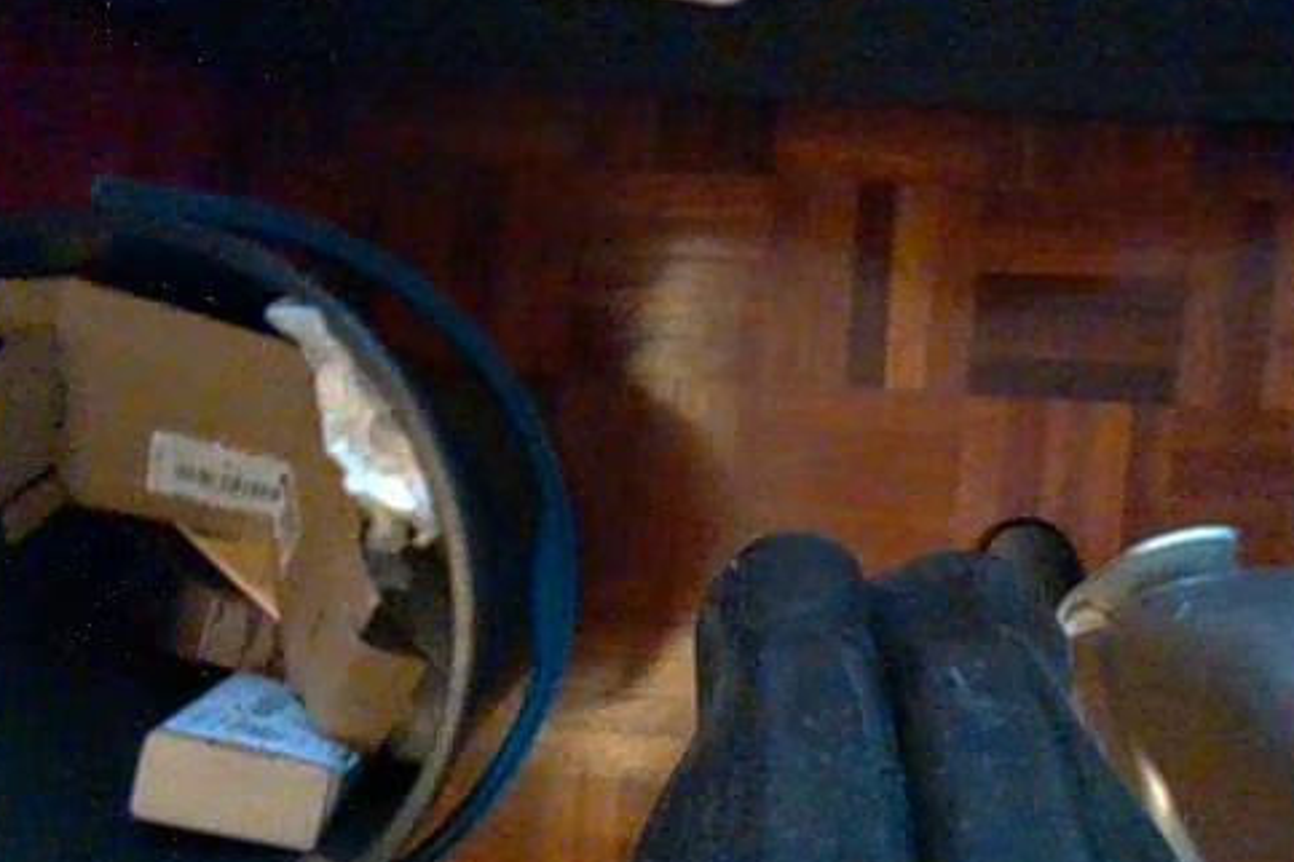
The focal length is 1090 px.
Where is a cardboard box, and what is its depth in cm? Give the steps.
Pixel: (237, 766)
Edge pixels: (148, 738), (345, 777)
Size in the image = sqrt((345 - 148)^2 + (777 - 738)^2) = 201 px
Actual size ≈ 8.5 cm
Distance = focal length * actual size / size in the image = 1090 * 8.5 / 201 = 46.1 cm
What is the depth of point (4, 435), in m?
0.460
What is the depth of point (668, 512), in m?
0.670
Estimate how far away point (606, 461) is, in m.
0.671
